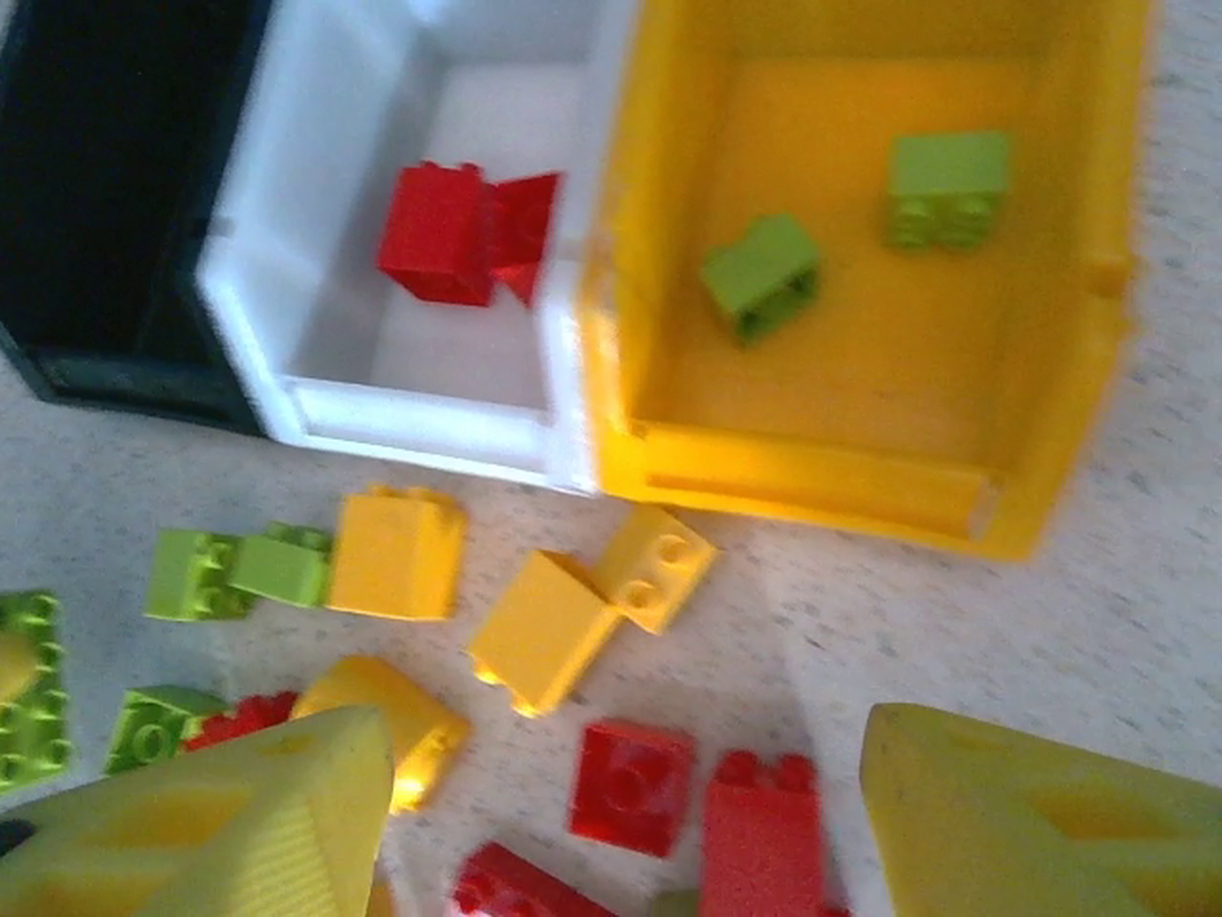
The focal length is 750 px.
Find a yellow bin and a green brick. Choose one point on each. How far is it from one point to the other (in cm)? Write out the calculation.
Yellow bin: at (923, 409), depth ≈ 23.2 cm
Green brick: at (760, 277), depth ≈ 22.0 cm
Gap across the image ≈ 6.5 cm
Depth gap = 23.2 - 22.0 = 1.2 cm
Distance = √(gap across the image² + depth gap²) = √(6.5² + 1.2²) = 6.6 cm
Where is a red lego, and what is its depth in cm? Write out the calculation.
Position in the image: (634, 774)
Edges: (620, 845), (644, 727)
Apparent size = √((644 - 620)² + (845 - 727)²) = 120 px
Physical size ≈ 3.3 cm
Depth = focal length × physical size / apparent size = 750 × 3.3 / 120 = 20.6 cm
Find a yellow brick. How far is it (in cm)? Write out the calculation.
Position in the image: (548, 625)
Edges: (506, 684), (585, 574)
Apparent size = √((585 - 506)² + (684 - 574)²) = 135 px
Physical size ≈ 4.0 cm
Depth = focal length × physical size / apparent size = 750 × 4.0 / 135 = 22.2 cm
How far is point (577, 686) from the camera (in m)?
0.249
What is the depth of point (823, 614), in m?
0.232
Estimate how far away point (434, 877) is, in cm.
25.0
